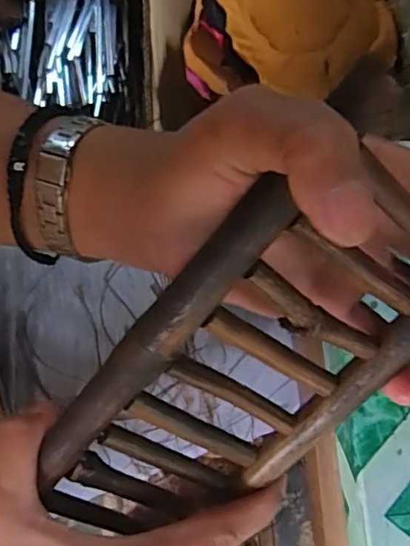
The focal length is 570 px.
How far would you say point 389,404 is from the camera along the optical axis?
0.941 feet

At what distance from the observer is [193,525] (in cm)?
22.2

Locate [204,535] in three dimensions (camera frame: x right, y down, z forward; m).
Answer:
(0.000, 0.106, 0.219)

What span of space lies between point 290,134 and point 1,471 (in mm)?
160

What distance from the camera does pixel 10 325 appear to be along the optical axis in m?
0.361

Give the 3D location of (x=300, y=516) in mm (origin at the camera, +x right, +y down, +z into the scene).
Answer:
(132, 339, 757)

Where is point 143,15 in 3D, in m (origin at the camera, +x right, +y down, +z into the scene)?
(-0.062, -0.257, 0.593)

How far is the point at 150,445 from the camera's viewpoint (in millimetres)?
230

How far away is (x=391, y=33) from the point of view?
0.510 meters

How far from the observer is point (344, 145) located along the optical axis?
5.85 inches

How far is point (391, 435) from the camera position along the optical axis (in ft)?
0.929

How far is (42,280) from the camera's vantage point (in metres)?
0.382

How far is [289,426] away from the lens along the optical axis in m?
0.229

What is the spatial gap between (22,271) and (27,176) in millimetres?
166
